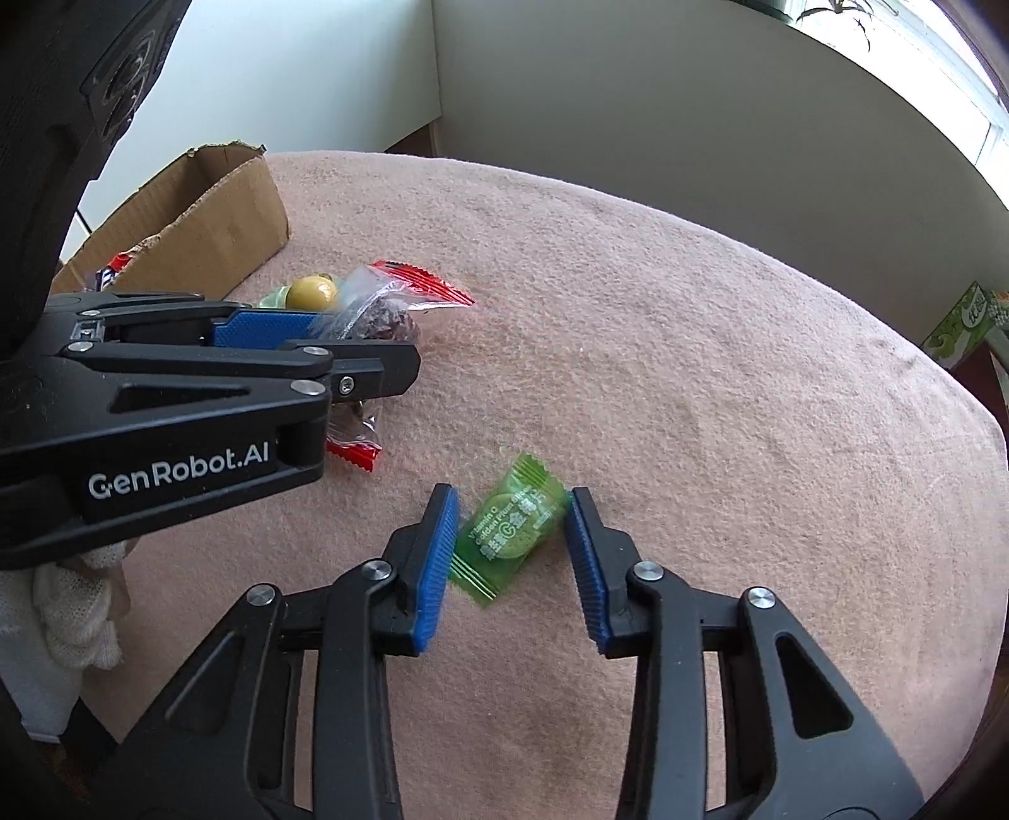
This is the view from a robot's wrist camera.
(1) Could you tell me the width of the green wrapper at (527, 505) (centimetres)? No need to be exact.
Solution: 2 cm.
(2) Roughly how far is the cardboard box at (215, 217) from the green wrapper at (527, 505) in the actual scene (centimetres)? No need to be exact.
Solution: 20 cm.
(3) If you measured from the camera, would the cardboard box at (215, 217) or the green wrapper at (527, 505) be closer?
Solution: The green wrapper.
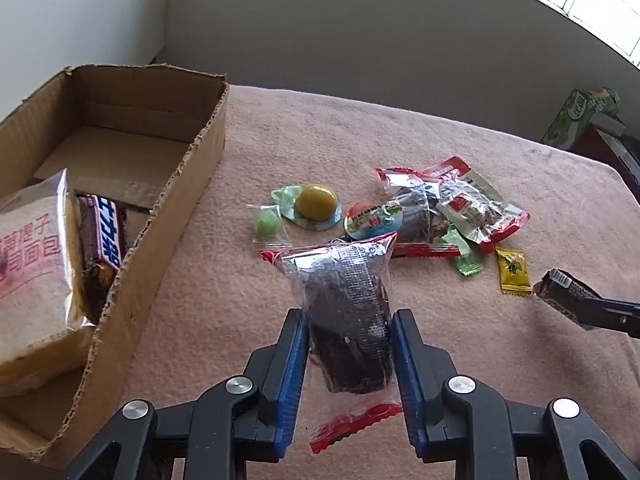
(4) Could you tell me the width of the yellow ball sweet (centimetres)? No need to be exact.
Solution: 3 cm.
(5) Roughly how far is the cardboard box at (137, 137) from the red-edged snack bag at (339, 283) in the actual scene (centimetres)? No need to be exact.
Solution: 24 cm.
(6) If you measured from the camera, would the cardboard box at (137, 137) or the red-edged snack bag at (339, 283) be closer?
Solution: The red-edged snack bag.
